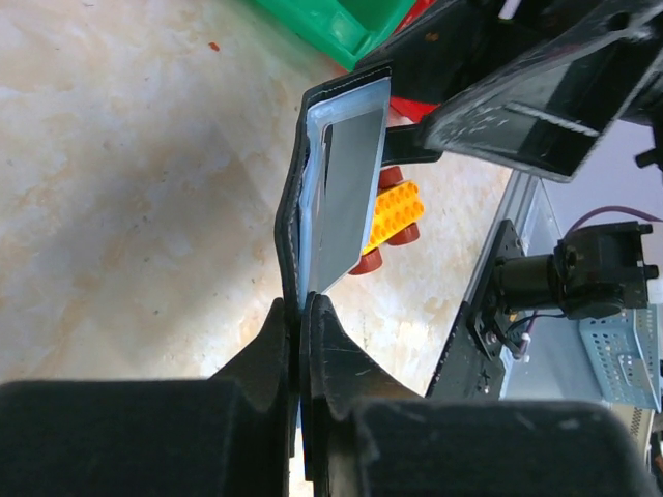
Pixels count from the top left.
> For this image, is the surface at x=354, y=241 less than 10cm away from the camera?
No.
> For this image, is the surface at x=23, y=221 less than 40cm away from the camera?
Yes.
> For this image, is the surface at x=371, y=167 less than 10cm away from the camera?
No.
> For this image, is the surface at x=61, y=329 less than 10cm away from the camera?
No.
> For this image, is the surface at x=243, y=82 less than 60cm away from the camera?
Yes.
